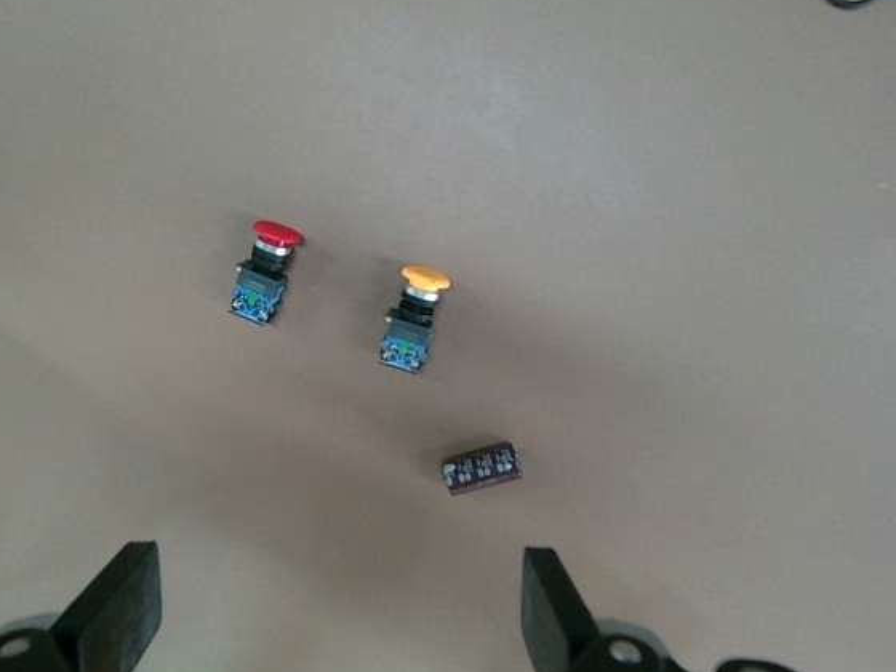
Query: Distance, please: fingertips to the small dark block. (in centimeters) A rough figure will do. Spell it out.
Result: thirty-six centimetres
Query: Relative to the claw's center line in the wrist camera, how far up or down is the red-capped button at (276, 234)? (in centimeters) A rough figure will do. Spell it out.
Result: up by ten centimetres
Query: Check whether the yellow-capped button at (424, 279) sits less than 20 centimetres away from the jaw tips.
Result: no
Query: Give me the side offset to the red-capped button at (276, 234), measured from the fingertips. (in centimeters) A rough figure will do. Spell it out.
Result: left by seven centimetres
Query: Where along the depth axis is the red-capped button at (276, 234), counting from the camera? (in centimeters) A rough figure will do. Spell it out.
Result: forty-eight centimetres
